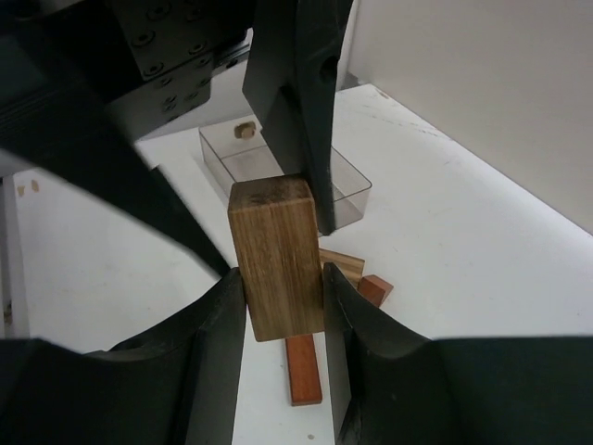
Input: point (178, 125) further than 150 cm from cam
True or false?
Output: False.
Input: I'd like to know the distance between the upright tan block at (273, 241) and point (389, 267). Answer in cm.
Output: 35.6 cm.
